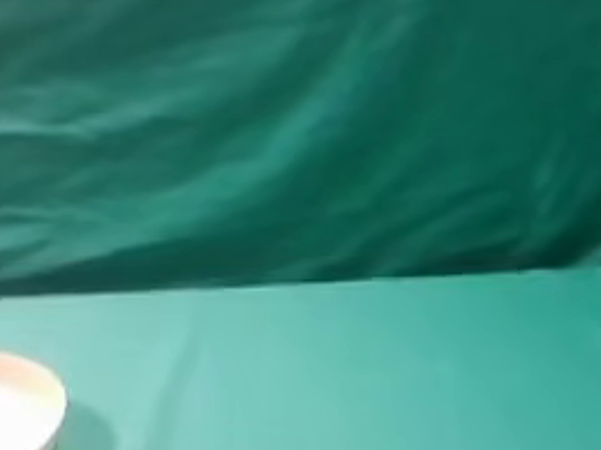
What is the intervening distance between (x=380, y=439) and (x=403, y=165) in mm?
256

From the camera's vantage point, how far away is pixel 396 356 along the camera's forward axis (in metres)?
0.618

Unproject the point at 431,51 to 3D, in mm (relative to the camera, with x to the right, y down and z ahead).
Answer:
(82, -108, 721)

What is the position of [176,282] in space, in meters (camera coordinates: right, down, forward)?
(-0.082, 0.039, 0.781)

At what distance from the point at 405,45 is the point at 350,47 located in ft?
0.113

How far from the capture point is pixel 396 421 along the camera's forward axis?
0.548m

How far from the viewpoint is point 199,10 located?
72.6 centimetres

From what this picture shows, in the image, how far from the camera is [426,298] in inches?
27.16

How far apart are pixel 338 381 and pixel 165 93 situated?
243 mm

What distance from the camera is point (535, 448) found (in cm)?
51.1

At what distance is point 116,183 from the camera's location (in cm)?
76.4

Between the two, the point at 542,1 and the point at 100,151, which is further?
the point at 100,151

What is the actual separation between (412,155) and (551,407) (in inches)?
9.56

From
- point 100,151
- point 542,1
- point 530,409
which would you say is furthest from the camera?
point 100,151

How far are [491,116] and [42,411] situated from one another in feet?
1.098

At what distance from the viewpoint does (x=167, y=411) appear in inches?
22.96

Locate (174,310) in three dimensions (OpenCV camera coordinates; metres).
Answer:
(-0.076, 0.053, 0.711)

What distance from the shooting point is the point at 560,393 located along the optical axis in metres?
0.558

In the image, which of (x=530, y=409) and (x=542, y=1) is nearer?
(x=530, y=409)

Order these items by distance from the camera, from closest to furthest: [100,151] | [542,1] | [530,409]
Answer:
[530,409] → [542,1] → [100,151]

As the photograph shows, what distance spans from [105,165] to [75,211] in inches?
1.49

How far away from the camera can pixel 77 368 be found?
2.114 feet

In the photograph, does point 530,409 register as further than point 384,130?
No
